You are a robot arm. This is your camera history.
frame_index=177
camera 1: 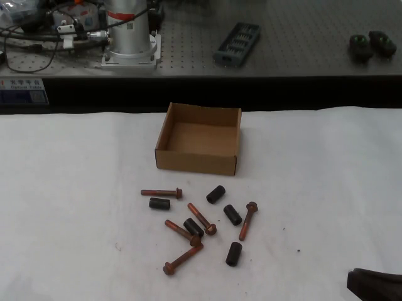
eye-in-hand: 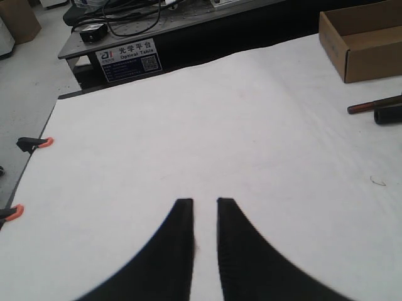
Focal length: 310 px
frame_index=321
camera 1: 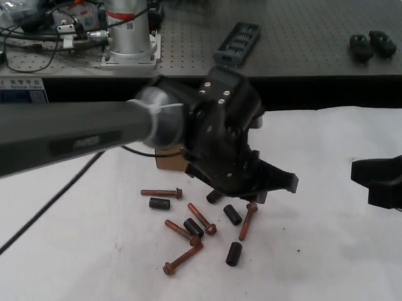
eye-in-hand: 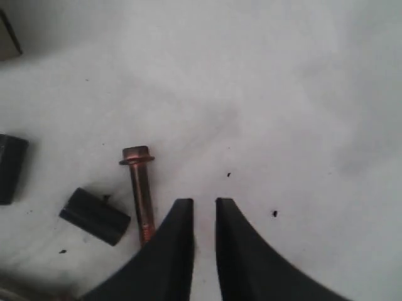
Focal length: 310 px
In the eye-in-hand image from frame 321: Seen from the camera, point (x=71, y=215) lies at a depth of 15.6 cm.
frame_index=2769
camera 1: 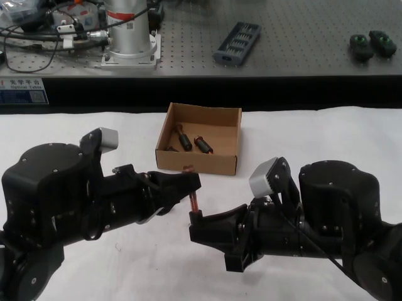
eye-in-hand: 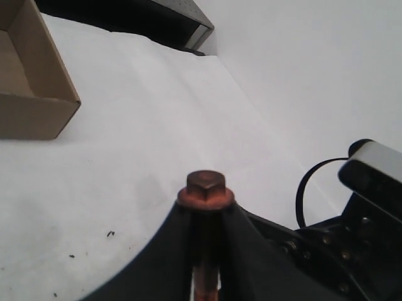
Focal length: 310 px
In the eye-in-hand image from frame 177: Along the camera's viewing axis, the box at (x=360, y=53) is 39.5 cm out.
